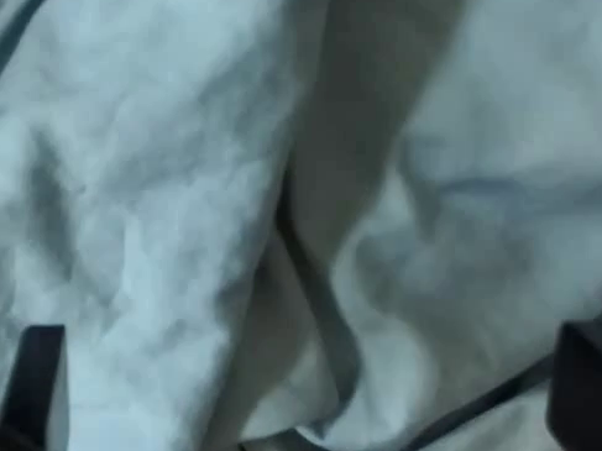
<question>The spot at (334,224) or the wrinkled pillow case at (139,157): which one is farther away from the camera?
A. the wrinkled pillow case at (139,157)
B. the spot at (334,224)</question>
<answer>B</answer>
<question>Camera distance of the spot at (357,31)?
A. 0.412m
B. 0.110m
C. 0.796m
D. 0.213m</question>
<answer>D</answer>
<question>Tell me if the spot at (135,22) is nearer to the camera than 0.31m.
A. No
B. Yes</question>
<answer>B</answer>
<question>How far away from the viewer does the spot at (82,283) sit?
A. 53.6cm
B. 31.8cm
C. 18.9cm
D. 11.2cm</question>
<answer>C</answer>
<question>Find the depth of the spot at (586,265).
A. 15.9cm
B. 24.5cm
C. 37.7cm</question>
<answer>B</answer>
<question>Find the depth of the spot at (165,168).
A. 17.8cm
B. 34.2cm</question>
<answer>A</answer>
